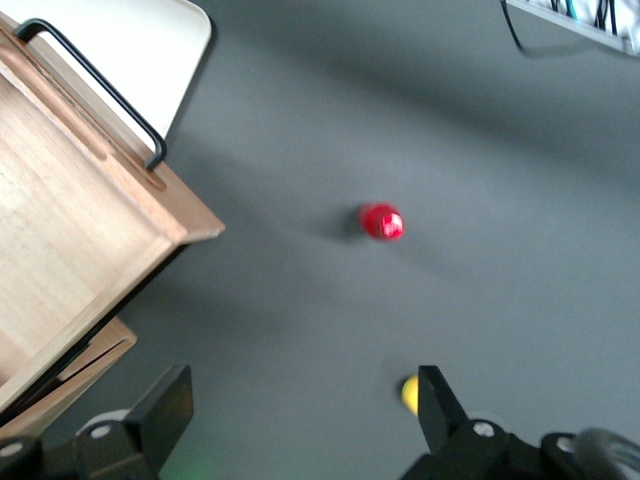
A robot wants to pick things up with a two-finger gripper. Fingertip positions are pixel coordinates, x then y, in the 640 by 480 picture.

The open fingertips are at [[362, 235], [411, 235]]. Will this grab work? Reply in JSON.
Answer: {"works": true}

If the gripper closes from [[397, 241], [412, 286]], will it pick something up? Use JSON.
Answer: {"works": false, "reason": "misses"}

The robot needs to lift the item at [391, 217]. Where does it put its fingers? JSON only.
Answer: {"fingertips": [[376, 245], [392, 203]]}

